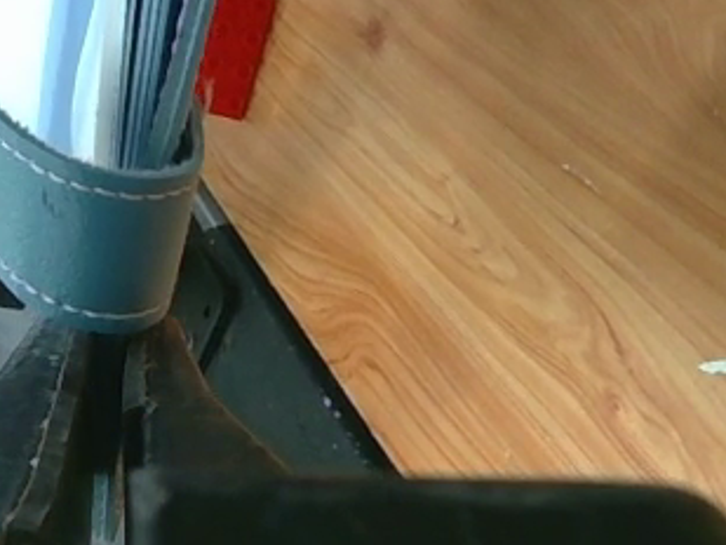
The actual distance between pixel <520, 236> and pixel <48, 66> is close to 23.6 centimetres.
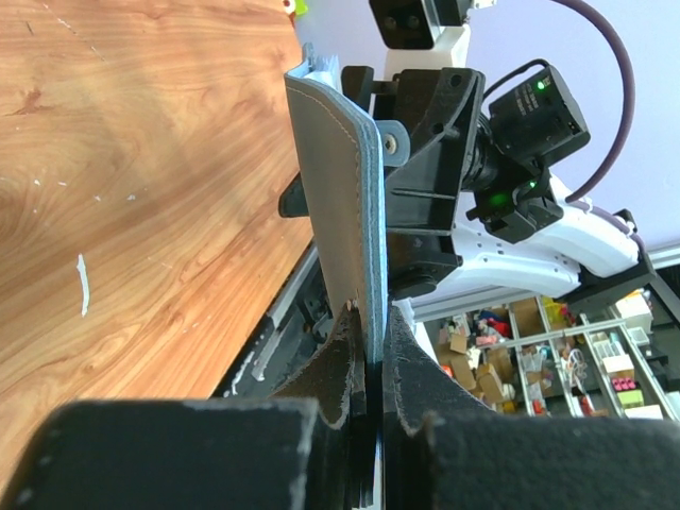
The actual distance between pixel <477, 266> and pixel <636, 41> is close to 42.3 centimetres.
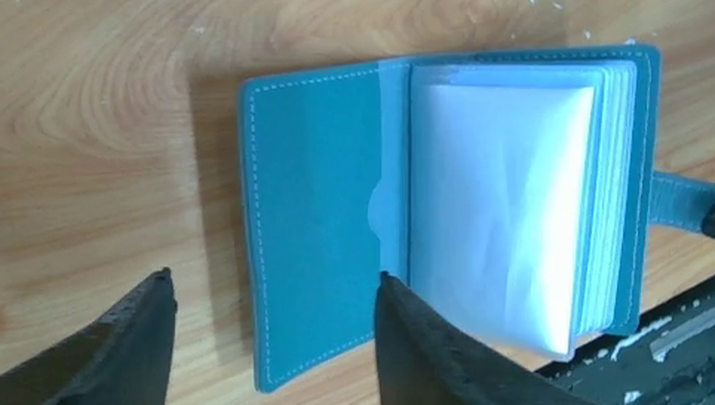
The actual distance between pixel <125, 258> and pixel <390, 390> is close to 11.0 centimetres.
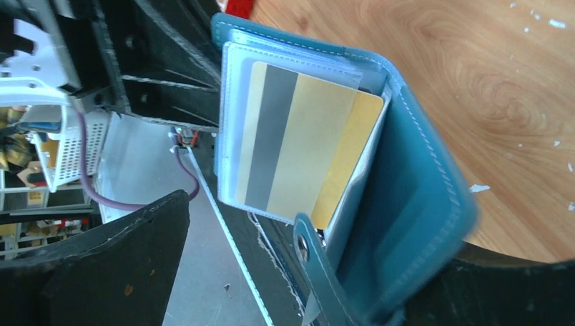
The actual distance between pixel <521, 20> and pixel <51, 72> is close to 41.2 centimetres.
